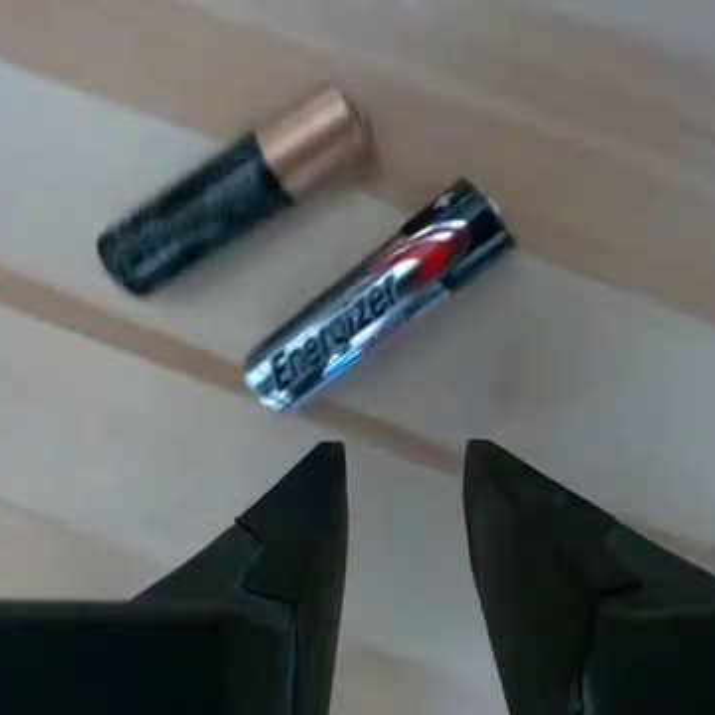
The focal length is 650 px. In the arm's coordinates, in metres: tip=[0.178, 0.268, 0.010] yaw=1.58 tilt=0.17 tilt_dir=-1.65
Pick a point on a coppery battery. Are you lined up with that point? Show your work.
Coppery battery: pixel (304, 147)
Going straight down, the gripper lands at: (406, 432)
Error right in the picture ≈ -0.018 m
Error up in the picture ≈ 0.052 m
Picture right, in the arm's axes = (cos(yaw), sin(yaw)) = (cos(1.58), sin(1.58)) = (-0.009, 1.000)
Picture up, in the arm's axes = (-sin(yaw), cos(yaw)) = (-1.000, -0.009)
Move = error right · picture right + error up · picture up = -0.018 · (-0.009, 1.000) + 0.052 · (-1.000, -0.009) = (-0.052, -0.018) m
Target = tip + move = (0.178, 0.268) + (-0.052, -0.018) = (0.126, 0.250) m
Length of the move = √((-0.052)² + (-0.018)²) = 0.055 m
Lined up (within 0.02 m)? 0.055 ≥ 0.02, so no
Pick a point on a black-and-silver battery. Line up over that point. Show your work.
Black-and-silver battery: pixel (451, 239)
Going straight down, the gripper lands at: (406, 432)
Error right in the picture ≈ 0.006 m
Error up in the picture ≈ 0.039 m
Picture right, in the arm's axes = (cos(yaw), sin(yaw)) = (cos(1.58), sin(1.58)) = (-0.009, 1.000)
Picture up, in the arm's axes = (-sin(yaw), cos(yaw)) = (-1.000, -0.009)
Move = error right · picture right + error up · picture up = 0.006 · (-0.009, 1.000) + 0.039 · (-1.000, -0.009) = (-0.039, 0.006) m
Target = tip + move = (0.178, 0.268) + (-0.039, 0.006) = (0.139, 0.274) m
Length of the move = √((-0.039)² + 0.006²) = 0.039 m
Lined up before moving (within 0.02 m)? 0.039 ≥ 0.02, so no
